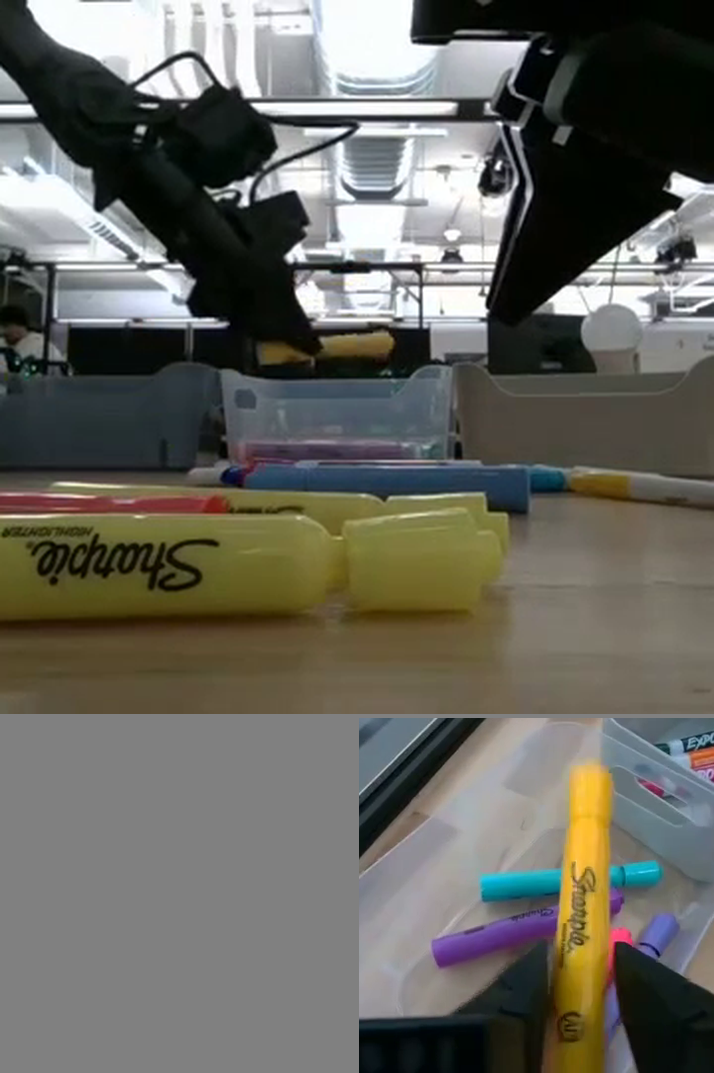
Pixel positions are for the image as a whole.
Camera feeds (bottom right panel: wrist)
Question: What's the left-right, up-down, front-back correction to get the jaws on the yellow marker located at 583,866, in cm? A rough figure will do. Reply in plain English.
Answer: To get to the yellow marker located at 583,866: 0 cm to the left, 3 cm up and 1 cm forward.

